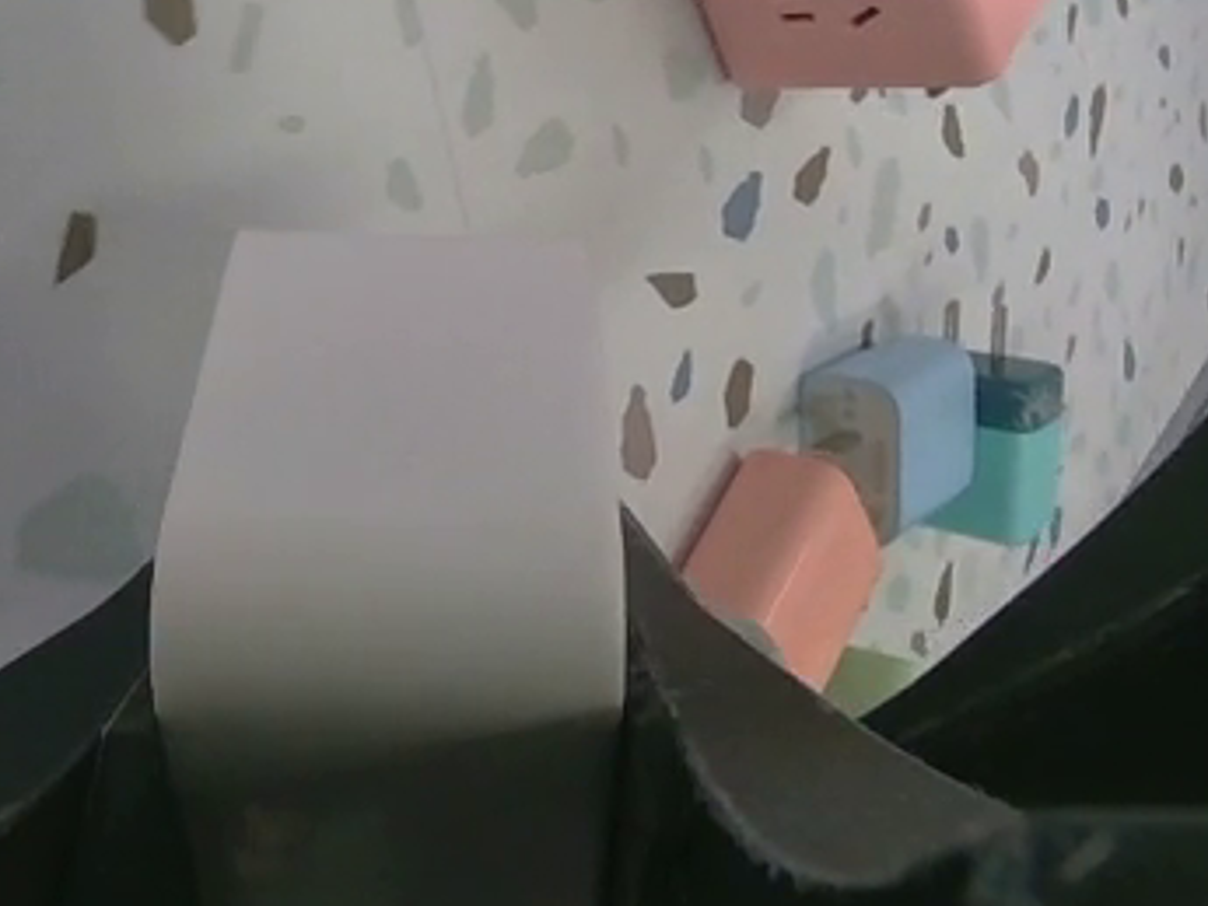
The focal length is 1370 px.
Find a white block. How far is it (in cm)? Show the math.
Position in the image: (390, 568)
Edge pixels: (152, 678), (621, 678)
Size in pixels = 621 - 152 = 469 px
True size ≈ 3.0 cm
Distance = focal length × true size / size in pixels = 1370 × 3.0 / 469 = 8.8 cm
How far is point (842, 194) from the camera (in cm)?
34.2
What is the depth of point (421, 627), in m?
0.087
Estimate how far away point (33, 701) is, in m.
0.088
